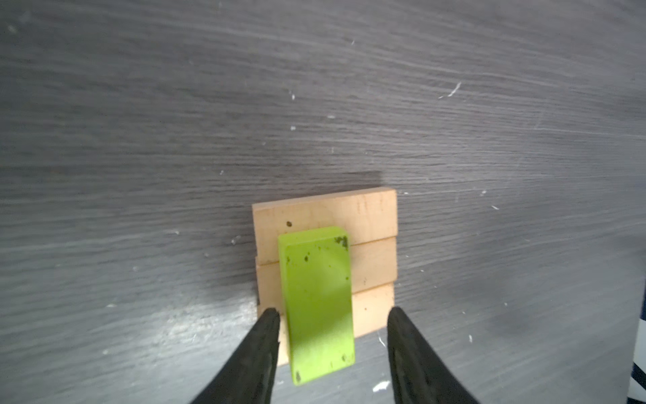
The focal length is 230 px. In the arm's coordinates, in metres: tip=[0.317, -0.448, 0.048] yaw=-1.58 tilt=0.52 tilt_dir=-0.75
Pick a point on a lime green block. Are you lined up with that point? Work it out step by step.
Lime green block: pixel (315, 256)
Going straight down, the gripper lands at: (325, 315)
Offset right in the image ≈ -0.005 m
Offset up in the image ≈ 0.026 m
Image right, in the arm's axes = (cos(yaw), sin(yaw)) = (cos(-1.58), sin(-1.58)) = (-0.009, -1.000)
Image up, in the arm's axes = (-sin(yaw), cos(yaw)) = (1.000, -0.009)
Move = offset right × image right + offset up × image up = -0.005 × (-0.009, -1.000) + 0.026 × (1.000, -0.009) = (0.026, 0.005) m
Target = tip + move = (0.317, -0.448) + (0.026, 0.005) = (0.343, -0.443) m
Length of the move = √(0.026² + 0.005²) = 0.026 m
Lined up (within 0.02 m)? 0.026 ≥ 0.02, so no
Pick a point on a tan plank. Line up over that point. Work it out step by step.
Tan plank: pixel (362, 211)
Going straight down, the gripper lands at: (325, 315)
Offset right in the image ≈ 0.026 m
Offset up in the image ≈ 0.039 m
Image right, in the arm's axes = (cos(yaw), sin(yaw)) = (cos(-1.58), sin(-1.58)) = (-0.009, -1.000)
Image up, in the arm's axes = (-sin(yaw), cos(yaw)) = (1.000, -0.009)
Move = offset right × image right + offset up × image up = 0.026 × (-0.009, -1.000) + 0.039 × (1.000, -0.009) = (0.039, -0.026) m
Target = tip + move = (0.317, -0.448) + (0.039, -0.026) = (0.356, -0.474) m
Length of the move = √(0.039² + (-0.026)²) = 0.047 m
Lined up before the move (within 0.02 m)? 0.047 ≥ 0.02, so no
